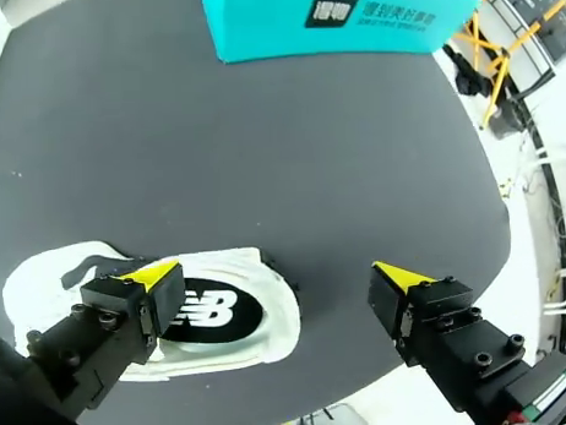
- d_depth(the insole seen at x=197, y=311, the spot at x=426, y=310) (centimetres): 12.2
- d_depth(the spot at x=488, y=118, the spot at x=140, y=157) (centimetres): 116.6
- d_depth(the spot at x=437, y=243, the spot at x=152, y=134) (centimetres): 5.2
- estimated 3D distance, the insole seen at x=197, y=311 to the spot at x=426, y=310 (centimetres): 17.2
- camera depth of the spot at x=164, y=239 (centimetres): 22.8
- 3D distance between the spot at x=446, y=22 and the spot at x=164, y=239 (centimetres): 48.6
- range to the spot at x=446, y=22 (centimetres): 26.1
